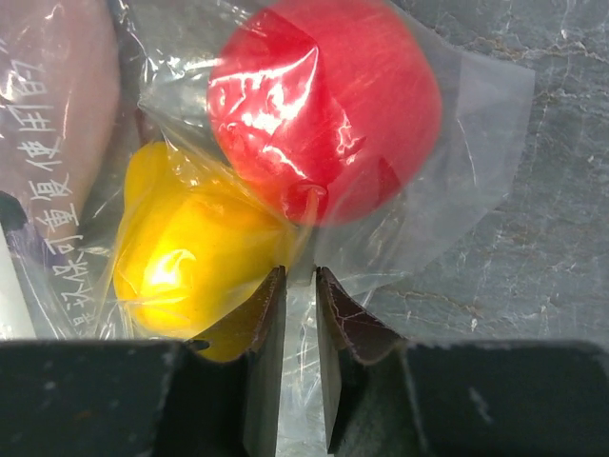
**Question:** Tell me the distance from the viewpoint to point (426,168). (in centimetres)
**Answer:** It's about 17.4 centimetres away.

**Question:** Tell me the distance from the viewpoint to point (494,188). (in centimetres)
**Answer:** It's about 17.2 centimetres away.

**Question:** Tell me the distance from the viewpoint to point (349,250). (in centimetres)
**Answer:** It's about 18.3 centimetres away.

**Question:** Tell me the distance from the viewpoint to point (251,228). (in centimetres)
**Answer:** It's about 15.0 centimetres away.

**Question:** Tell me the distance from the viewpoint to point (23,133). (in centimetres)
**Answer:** It's about 16.5 centimetres away.

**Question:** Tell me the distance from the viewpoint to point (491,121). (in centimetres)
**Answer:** It's about 16.7 centimetres away.

